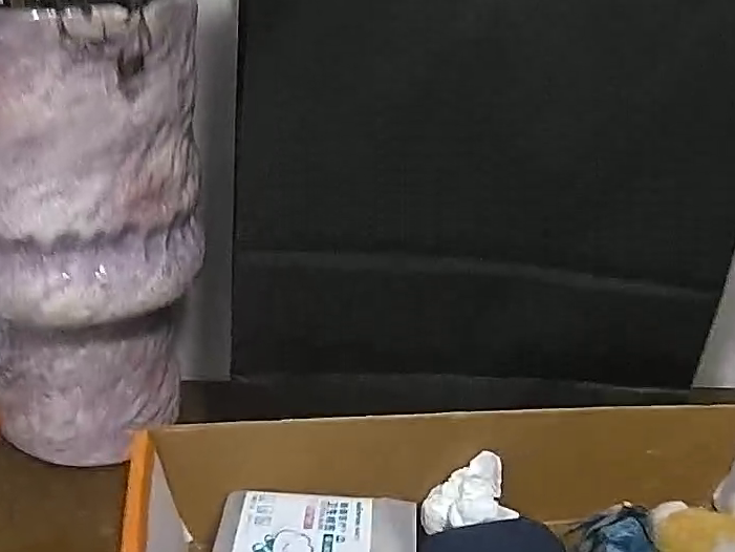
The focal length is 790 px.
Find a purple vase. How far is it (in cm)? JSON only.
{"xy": [71, 232], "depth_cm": 32.7}
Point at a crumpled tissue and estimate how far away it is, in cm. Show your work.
Pixel: (465, 489)
Opposite edges: (423, 498), (501, 484)
Span in the image = √((501 - 423)² + (498 - 484)²) = 79 px
Actual span ≈ 3.7 cm
Depth = focal length × actual span / span in the image = 790 × 3.7 / 79 = 37.0 cm
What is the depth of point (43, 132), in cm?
30.3
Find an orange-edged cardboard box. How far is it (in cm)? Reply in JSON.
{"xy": [134, 526], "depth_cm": 27.8}
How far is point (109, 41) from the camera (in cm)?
29.2
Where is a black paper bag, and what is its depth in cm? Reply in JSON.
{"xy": [501, 127], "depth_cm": 32.6}
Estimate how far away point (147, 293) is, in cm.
35.7
